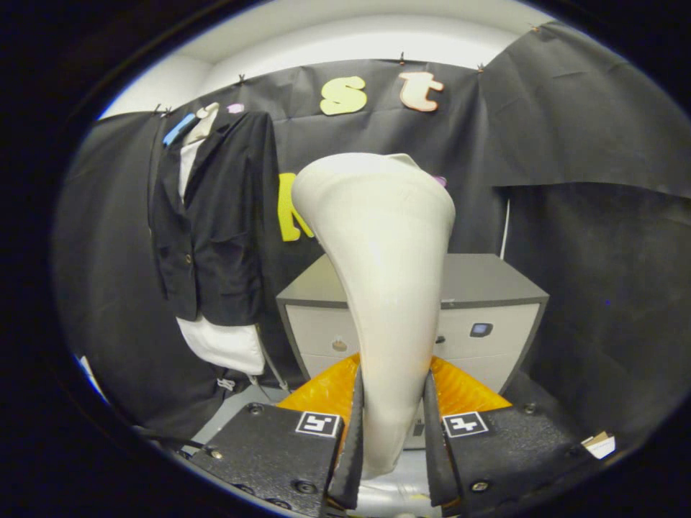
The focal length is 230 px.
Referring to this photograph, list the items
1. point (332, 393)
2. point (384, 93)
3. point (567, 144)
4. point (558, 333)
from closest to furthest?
point (332, 393) < point (567, 144) < point (558, 333) < point (384, 93)

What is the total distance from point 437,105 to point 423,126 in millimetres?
149

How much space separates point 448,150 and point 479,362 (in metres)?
0.878

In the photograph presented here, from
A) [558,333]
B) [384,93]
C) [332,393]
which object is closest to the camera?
[332,393]

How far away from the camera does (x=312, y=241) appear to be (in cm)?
92.1

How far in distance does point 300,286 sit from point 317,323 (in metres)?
0.108

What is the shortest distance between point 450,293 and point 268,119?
66.3cm

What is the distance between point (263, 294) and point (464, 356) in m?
0.490

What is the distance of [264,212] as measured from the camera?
0.536 metres

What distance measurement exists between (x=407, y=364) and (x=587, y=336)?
1.978 feet

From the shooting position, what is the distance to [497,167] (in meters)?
0.658

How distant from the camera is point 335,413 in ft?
0.246

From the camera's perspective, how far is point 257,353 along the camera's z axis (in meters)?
0.526

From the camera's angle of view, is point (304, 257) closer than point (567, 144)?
No

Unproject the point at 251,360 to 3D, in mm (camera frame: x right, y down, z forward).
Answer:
(-270, 301, 531)

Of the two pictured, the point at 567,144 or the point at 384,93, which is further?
the point at 384,93

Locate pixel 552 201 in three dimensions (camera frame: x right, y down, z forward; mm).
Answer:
(589, -204, 455)

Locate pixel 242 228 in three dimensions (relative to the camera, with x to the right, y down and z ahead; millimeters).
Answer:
(-243, -80, 499)

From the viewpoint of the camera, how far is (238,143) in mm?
456

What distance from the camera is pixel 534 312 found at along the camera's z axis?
0.325 meters

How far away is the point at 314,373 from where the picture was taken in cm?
50.0

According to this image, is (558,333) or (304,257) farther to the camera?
(304,257)

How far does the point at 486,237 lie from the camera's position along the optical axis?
849 millimetres
